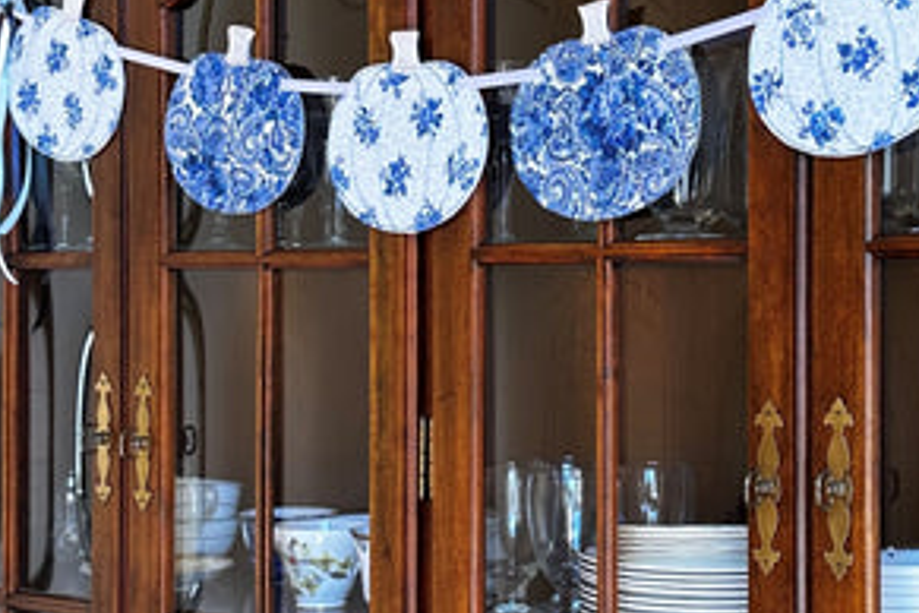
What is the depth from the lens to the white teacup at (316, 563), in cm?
176.0
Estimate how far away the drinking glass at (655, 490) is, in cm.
150.9
